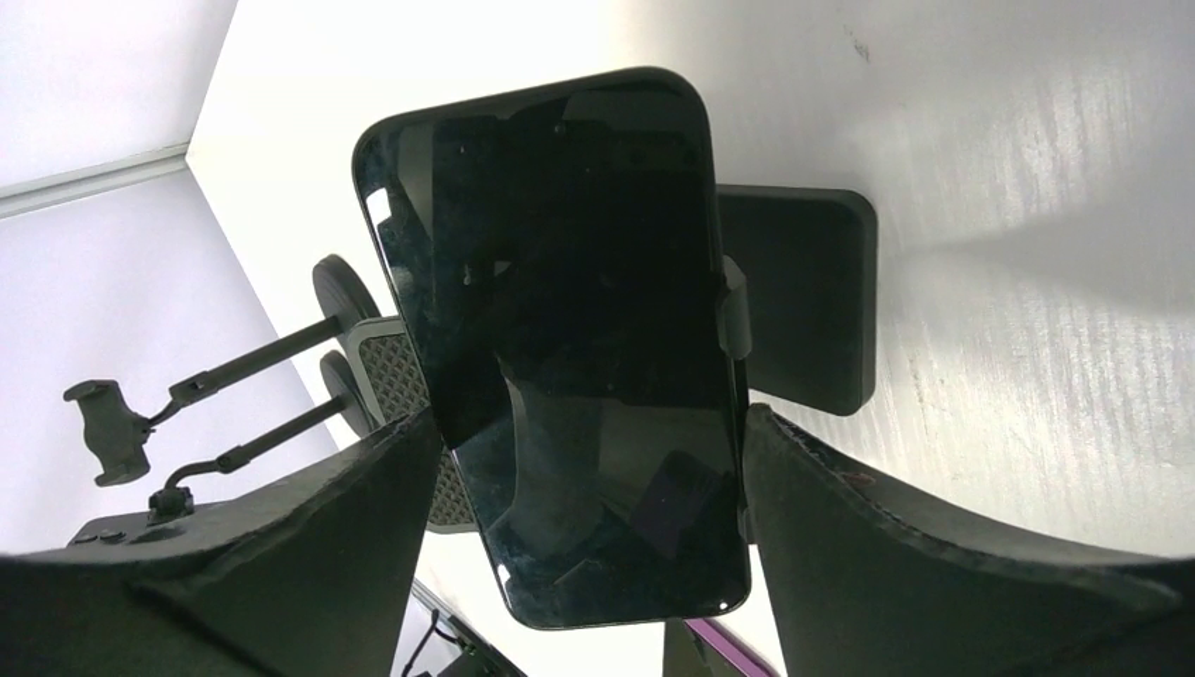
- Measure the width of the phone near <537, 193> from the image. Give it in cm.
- Roughly 6.8 centimeters.
